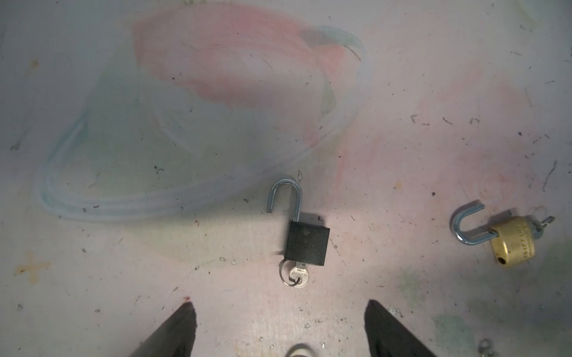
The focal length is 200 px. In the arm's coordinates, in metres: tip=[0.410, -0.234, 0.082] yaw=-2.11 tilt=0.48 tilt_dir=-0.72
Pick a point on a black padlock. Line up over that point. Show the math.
Black padlock: pixel (306, 244)
Spot straight below the gripper: (268, 261)
Error right in the image ≈ 0.028 m
Error up in the image ≈ 0.015 m
Image right, in the arm's axes = (cos(yaw), sin(yaw)) = (cos(-2.11), sin(-2.11)) = (-0.513, -0.858)
Image up, in the arm's axes = (-sin(yaw), cos(yaw)) = (0.858, -0.513)
Move = error right × image right + error up × image up = 0.028 × (-0.513, -0.858) + 0.015 × (0.858, -0.513) = (-0.001, -0.032) m
Goal = tip + move = (0.410, -0.234) + (-0.001, -0.032) = (0.409, -0.266) m
Distance to move = √((-0.001)² + (-0.032)²) = 0.032 m
Lined up already (within 0.02 m)? 0.032 ≥ 0.02, so no
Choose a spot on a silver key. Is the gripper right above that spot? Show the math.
Silver key: pixel (298, 275)
Spot straight below the gripper: (268, 261)
Error right in the image ≈ 0.024 m
Error up in the image ≈ -0.009 m
Image right, in the arm's axes = (cos(yaw), sin(yaw)) = (cos(-2.11), sin(-2.11)) = (-0.513, -0.858)
Image up, in the arm's axes = (-sin(yaw), cos(yaw)) = (0.858, -0.513)
Move = error right × image right + error up × image up = 0.024 × (-0.513, -0.858) + (-0.009) × (0.858, -0.513) = (-0.020, -0.016) m
Goal = tip + move = (0.410, -0.234) + (-0.020, -0.016) = (0.390, -0.250) m
Distance to move = √((-0.020)² + (-0.016)²) = 0.026 m
Lined up (within 0.02 m)? 0.026 ≥ 0.02, so no
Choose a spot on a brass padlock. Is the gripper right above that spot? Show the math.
Brass padlock: pixel (514, 240)
Spot straight below the gripper: (268, 261)
Error right in the image ≈ 0.207 m
Error up in the image ≈ 0.016 m
Image right, in the arm's axes = (cos(yaw), sin(yaw)) = (cos(-2.11), sin(-2.11)) = (-0.513, -0.858)
Image up, in the arm's axes = (-sin(yaw), cos(yaw)) = (0.858, -0.513)
Move = error right × image right + error up × image up = 0.207 × (-0.513, -0.858) + 0.016 × (0.858, -0.513) = (-0.092, -0.186) m
Goal = tip + move = (0.410, -0.234) + (-0.092, -0.186) = (0.318, -0.420) m
Distance to move = √((-0.092)² + (-0.186)²) = 0.208 m
Lined up (within 0.02 m)? 0.208 ≥ 0.02, so no
